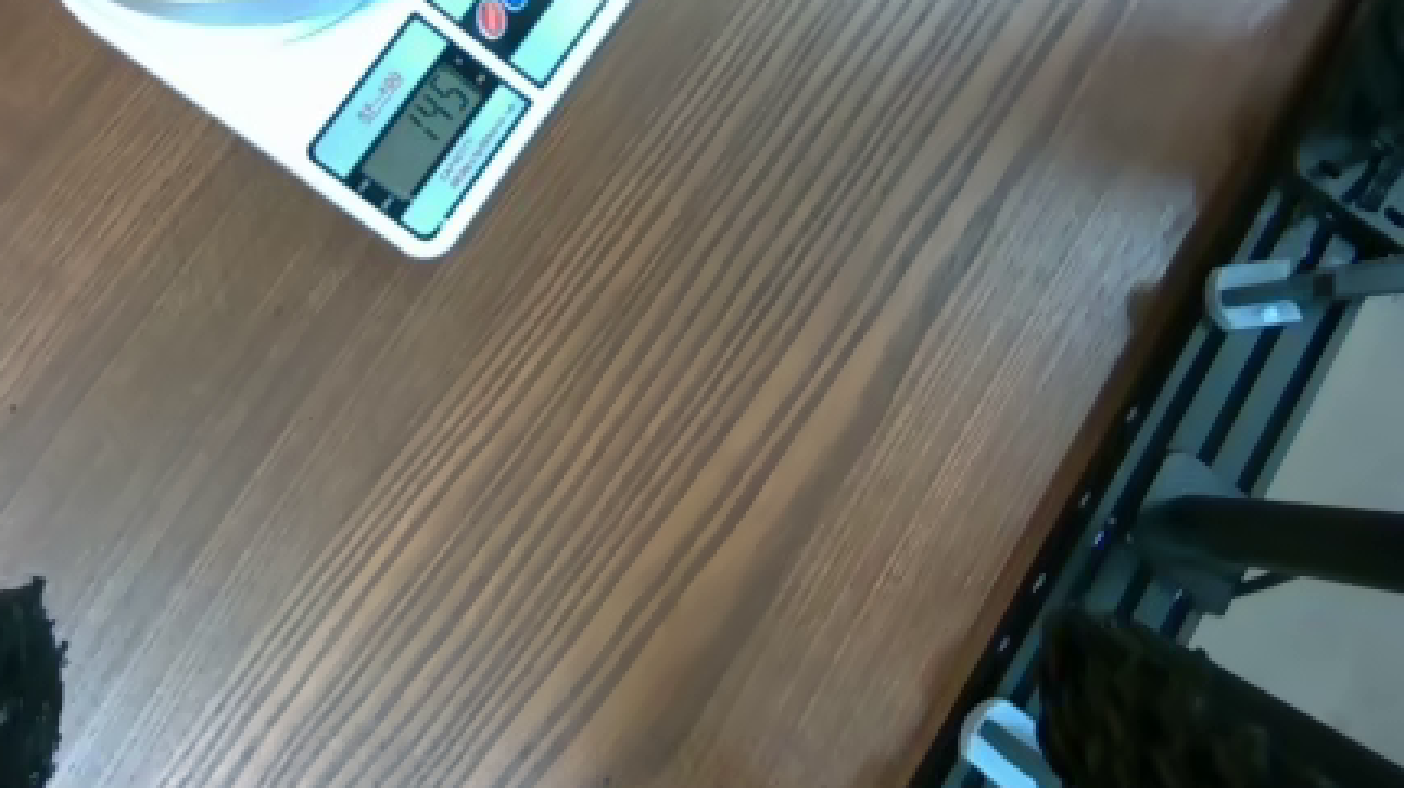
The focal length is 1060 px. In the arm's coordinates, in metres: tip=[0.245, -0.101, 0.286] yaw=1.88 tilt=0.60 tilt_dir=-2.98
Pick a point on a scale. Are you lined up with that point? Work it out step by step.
Scale: pixel (425, 115)
Going straight down, the gripper lands at: (482, 481)
Error right in the picture ~ -0.025 m
Error up in the picture ~ 0.133 m
Picture right, in the arm's axes = (cos(yaw), sin(yaw)) = (cos(1.88), sin(1.88)) = (-0.304, 0.953)
Picture up, in the arm's axes = (-sin(yaw), cos(yaw)) = (-0.953, -0.304)
Move = error right * picture right + error up * picture up = -0.025 * (-0.304, 0.953) + 0.133 * (-0.953, -0.304) = (-0.119, -0.064) m
New position = tip + move = (0.245, -0.101) + (-0.119, -0.064) = (0.126, -0.165) m
Length of the move = sqrt((-0.119)**2 + (-0.064)**2) = 0.135 m
Lined up (within 0.02 m)? 0.135 >= 0.02, so no
